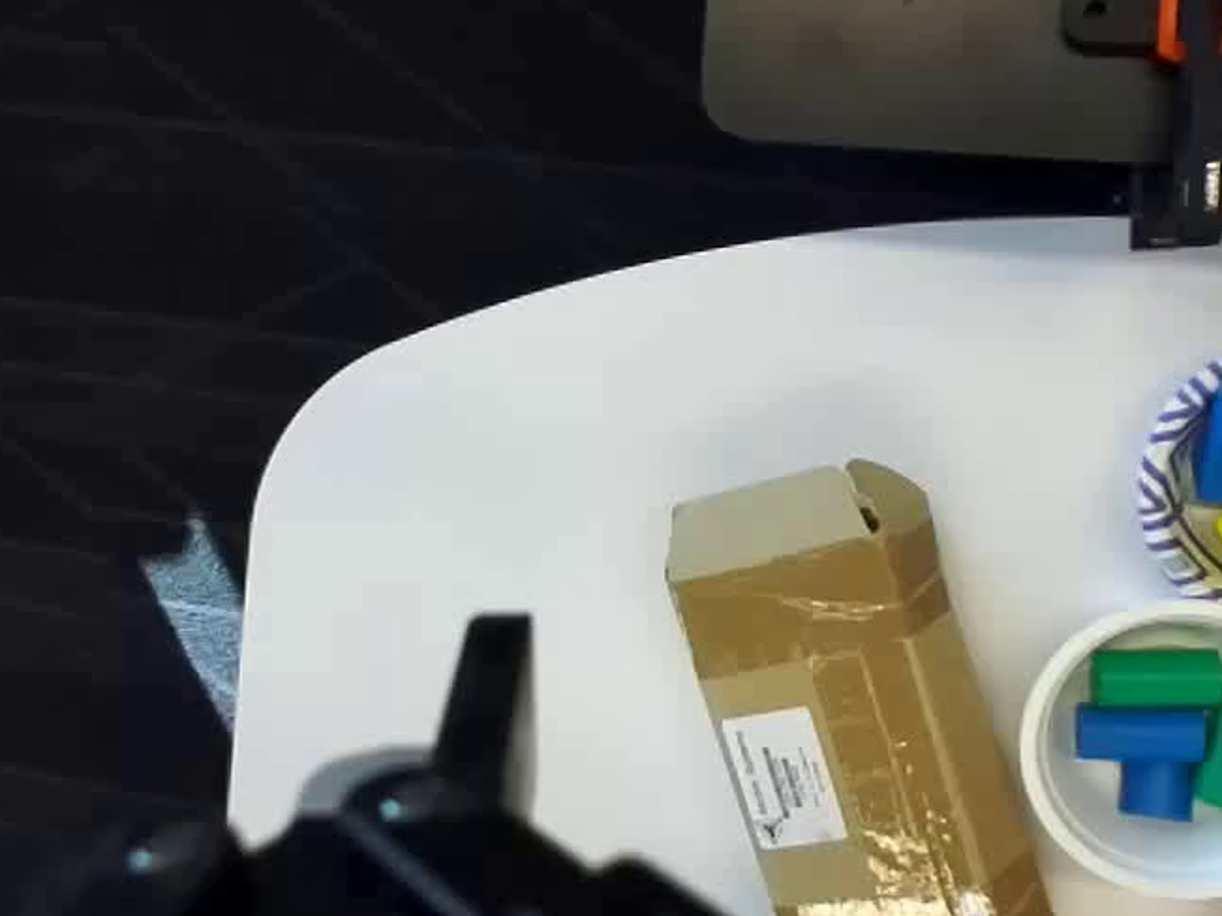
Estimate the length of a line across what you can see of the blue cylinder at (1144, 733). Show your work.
Actual size ≈ 6.4 cm
Edge pixels: (1075, 731), (1205, 736)
Size in pixels = sqrt((1205 - 1075)^2 + (736 - 731)^2) = 130 px
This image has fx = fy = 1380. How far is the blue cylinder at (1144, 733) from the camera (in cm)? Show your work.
Depth = focal length * actual size / size in pixels = 1380 * 6.4 / 130 = 67.9 cm
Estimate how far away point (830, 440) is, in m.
0.750
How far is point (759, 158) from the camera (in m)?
1.476
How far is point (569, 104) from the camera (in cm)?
150.9
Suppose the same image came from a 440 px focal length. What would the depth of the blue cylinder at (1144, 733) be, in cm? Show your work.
Depth = focal length * actual size / size in pixels = 440 * 6.4 / 130 = 21.7 cm
